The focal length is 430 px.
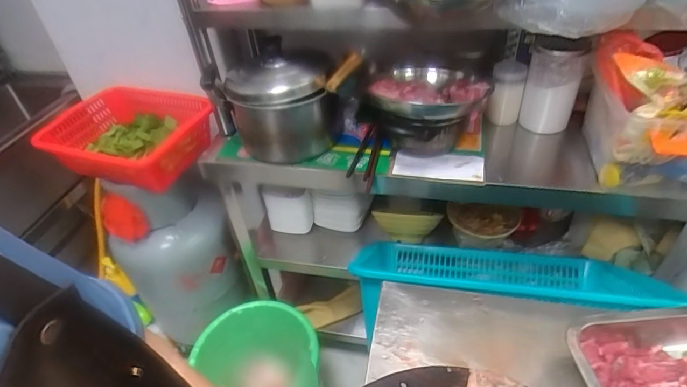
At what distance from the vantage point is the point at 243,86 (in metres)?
0.860

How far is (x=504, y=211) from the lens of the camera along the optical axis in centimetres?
105.9

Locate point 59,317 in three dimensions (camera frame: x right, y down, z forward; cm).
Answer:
(-14.2, 6.2, 21.3)

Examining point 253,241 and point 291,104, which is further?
point 253,241

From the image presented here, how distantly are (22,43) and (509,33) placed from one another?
133.5 cm

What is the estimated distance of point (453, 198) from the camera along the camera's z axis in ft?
2.642

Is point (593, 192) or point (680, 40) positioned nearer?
point (680, 40)

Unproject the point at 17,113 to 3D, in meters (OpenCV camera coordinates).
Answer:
(-1.026, -0.252, 1.340)

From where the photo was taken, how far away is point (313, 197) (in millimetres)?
1154

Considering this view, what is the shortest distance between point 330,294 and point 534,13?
109.3 centimetres

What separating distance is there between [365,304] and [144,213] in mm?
629

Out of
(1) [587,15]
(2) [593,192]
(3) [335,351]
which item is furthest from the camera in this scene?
(3) [335,351]

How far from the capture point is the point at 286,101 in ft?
2.609

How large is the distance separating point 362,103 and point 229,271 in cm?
64.4

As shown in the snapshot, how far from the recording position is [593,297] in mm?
608

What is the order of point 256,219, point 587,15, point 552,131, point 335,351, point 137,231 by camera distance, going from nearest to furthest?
point 587,15 < point 552,131 < point 137,231 < point 256,219 < point 335,351

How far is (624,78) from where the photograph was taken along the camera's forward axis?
606mm

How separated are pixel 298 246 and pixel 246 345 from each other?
309 millimetres

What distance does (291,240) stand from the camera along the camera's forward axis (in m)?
1.207

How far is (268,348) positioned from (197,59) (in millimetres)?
764

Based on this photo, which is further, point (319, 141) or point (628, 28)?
point (319, 141)

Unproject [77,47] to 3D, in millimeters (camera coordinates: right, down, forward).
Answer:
(-648, -356, 1037)

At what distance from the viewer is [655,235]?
828mm
